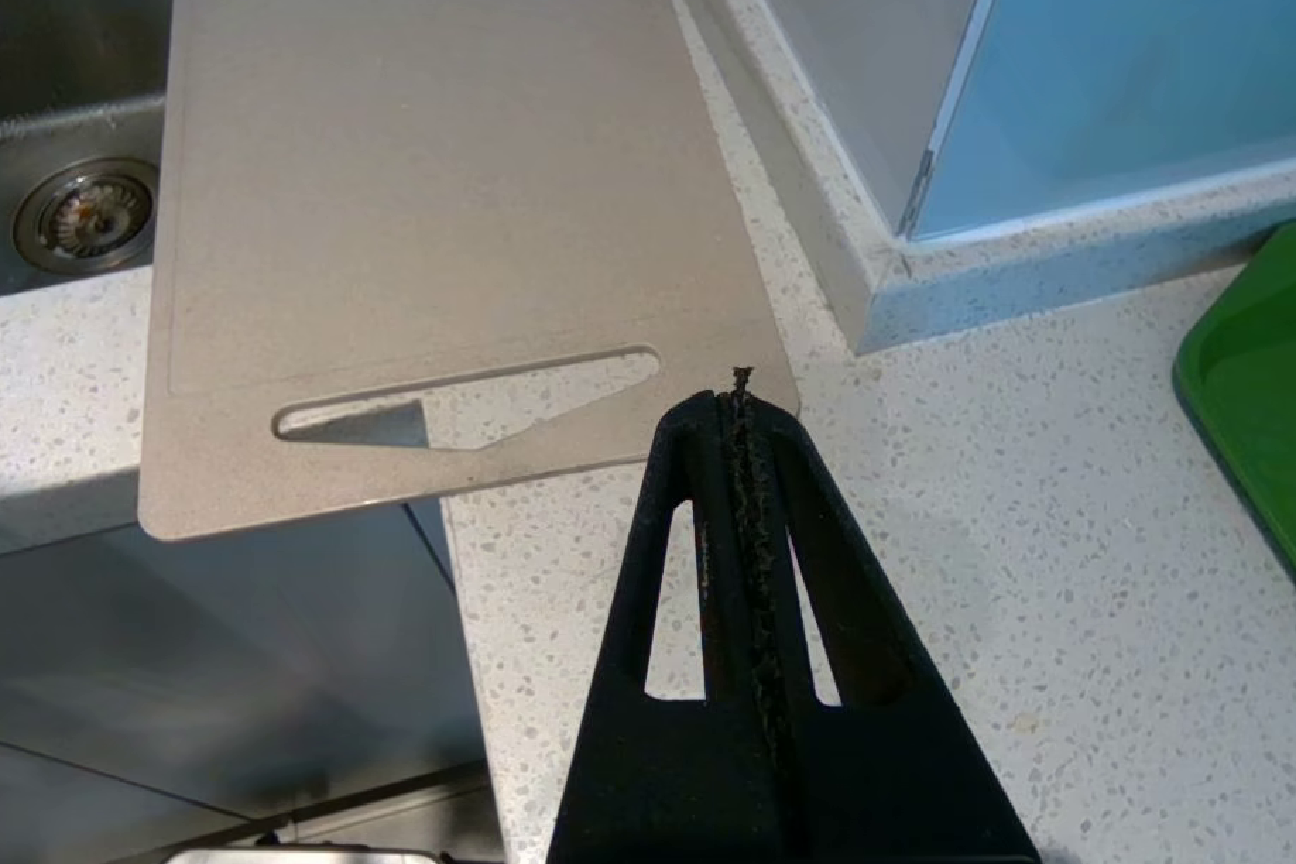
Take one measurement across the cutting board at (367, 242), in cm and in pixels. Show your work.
Actual size ≈ 24.3 cm
Opposite edges: (157, 242), (748, 242)
Size in the image = 748 - 157 = 591 px
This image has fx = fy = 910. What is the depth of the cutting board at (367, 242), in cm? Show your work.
Depth = focal length * actual size / size in the image = 910 * 24.3 / 591 = 37.4 cm
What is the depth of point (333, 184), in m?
0.385
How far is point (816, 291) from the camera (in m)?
0.341
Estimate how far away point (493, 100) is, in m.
0.406
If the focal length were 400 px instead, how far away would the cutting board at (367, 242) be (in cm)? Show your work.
Depth = focal length * actual size / size in the image = 400 * 24.3 / 591 = 16.4 cm
